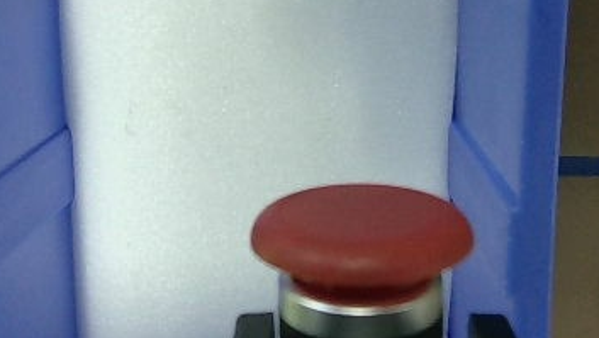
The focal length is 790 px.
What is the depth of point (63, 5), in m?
0.339
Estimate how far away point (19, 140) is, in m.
0.301
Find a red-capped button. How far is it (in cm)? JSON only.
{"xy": [372, 242], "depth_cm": 13.9}
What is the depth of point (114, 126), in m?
0.348
